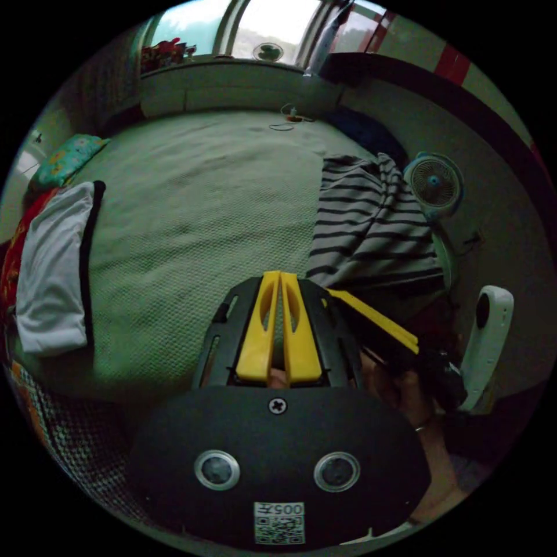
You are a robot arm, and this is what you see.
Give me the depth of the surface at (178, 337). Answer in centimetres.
23.3 cm

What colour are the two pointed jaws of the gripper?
The gripper's jaws are yellow.

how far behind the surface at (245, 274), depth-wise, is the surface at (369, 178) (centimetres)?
11.0 cm

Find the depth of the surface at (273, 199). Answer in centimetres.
38.3 cm

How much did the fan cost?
Can't tell from the photo.

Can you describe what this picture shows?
A fisheye view of a bedroom shows a gripper held over a bed with some clothes on it, a fan to the right and windows at the back.

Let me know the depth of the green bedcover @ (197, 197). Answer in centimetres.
35.5 cm

